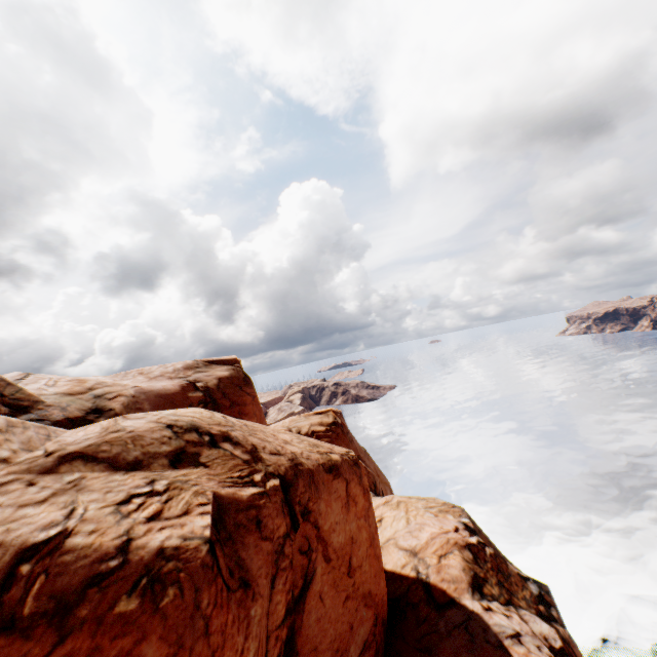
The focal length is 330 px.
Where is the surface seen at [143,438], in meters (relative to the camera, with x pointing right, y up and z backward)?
(-5.91, -3.52, -10.48)

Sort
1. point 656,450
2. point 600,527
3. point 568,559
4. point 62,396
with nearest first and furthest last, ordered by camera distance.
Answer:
point 62,396 → point 568,559 → point 600,527 → point 656,450

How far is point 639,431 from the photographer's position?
58750 millimetres

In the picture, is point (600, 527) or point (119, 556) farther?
point (600, 527)

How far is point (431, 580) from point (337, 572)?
7.02m

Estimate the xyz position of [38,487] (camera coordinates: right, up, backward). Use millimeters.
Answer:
(-6997, -3827, -7926)

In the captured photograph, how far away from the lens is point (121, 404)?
14.4 metres

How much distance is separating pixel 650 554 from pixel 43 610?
49391 mm

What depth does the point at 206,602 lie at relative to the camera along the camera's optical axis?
6777 millimetres

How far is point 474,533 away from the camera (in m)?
18.8

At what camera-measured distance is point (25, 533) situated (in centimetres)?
653

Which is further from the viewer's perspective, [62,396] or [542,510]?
[542,510]

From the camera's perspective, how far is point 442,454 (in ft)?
222

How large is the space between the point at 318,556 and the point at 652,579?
38.2 m

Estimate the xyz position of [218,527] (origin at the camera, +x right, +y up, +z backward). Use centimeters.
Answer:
(-284, -511, -845)

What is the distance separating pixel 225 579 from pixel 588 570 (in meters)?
42.1

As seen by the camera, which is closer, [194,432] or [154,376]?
[194,432]

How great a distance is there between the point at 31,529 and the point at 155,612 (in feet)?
10.2

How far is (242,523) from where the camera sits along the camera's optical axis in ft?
29.7

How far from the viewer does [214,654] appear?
6457mm

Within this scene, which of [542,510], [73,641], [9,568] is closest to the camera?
[73,641]

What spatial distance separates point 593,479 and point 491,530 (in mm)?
18955

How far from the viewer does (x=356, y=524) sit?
14828 millimetres
